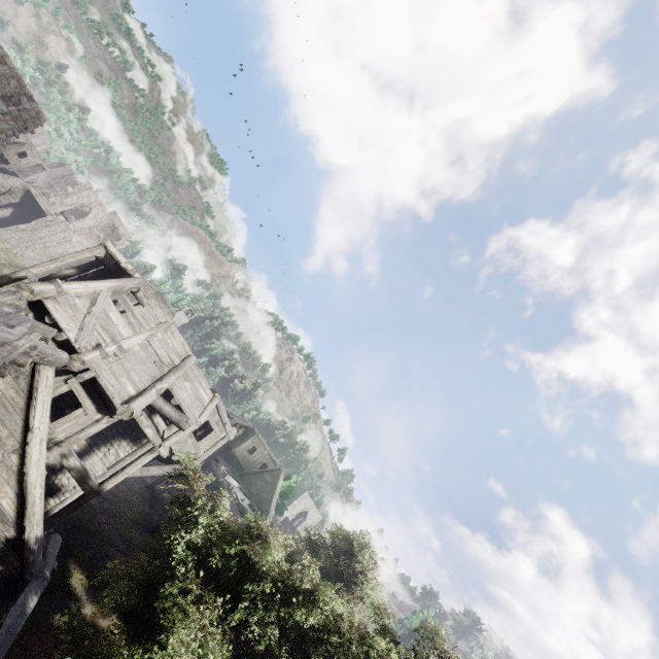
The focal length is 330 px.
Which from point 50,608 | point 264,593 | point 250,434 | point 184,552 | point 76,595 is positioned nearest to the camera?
point 264,593

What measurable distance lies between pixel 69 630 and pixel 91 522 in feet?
46.5

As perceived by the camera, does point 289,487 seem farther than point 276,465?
Yes

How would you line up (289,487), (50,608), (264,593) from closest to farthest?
(264,593), (50,608), (289,487)

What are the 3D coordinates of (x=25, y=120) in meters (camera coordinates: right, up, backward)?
(-18.94, 12.98, -20.52)

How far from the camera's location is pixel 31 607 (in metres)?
6.96

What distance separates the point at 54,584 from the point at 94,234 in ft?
131

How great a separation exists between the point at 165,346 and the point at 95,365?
440cm

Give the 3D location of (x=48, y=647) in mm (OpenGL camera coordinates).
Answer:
(-9261, -10484, -10875)

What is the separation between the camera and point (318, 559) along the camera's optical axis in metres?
15.9

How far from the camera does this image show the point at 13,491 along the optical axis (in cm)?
763

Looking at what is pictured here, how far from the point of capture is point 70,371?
10.9 m

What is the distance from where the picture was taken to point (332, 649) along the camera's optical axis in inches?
342

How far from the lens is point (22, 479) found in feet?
25.2

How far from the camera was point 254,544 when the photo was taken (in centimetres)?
781

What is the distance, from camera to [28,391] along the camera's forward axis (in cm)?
791

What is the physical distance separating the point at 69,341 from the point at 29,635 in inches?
379

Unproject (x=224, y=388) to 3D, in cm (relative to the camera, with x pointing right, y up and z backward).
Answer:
(-2508, -1421, -7906)

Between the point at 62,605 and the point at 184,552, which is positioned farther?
the point at 62,605

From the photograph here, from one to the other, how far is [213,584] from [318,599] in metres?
2.56

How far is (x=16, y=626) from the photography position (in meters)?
6.37

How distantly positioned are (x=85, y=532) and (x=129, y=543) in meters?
2.84
